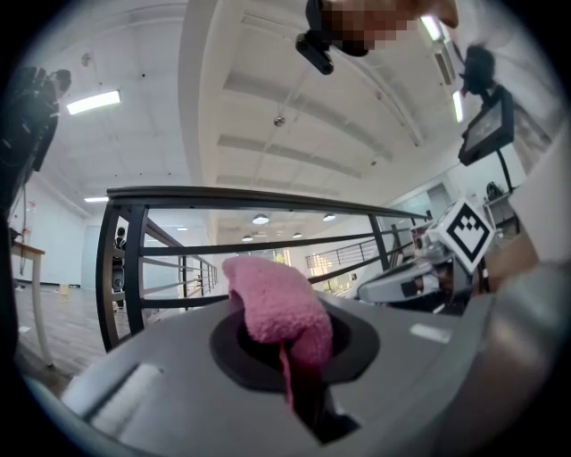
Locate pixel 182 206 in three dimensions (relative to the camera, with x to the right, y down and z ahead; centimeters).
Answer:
(-42.0, -6.5, 46.2)

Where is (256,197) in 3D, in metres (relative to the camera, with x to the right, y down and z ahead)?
(-0.136, -0.113, 0.591)

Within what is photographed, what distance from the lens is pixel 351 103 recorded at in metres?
2.366

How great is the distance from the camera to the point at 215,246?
1.537ft

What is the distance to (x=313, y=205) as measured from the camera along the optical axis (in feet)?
2.438

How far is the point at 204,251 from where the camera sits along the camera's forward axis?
443 mm

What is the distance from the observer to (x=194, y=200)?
477 mm

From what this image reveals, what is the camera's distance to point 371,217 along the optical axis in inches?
40.22

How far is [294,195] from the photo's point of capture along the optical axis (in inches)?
27.54

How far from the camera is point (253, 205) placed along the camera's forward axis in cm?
58.6

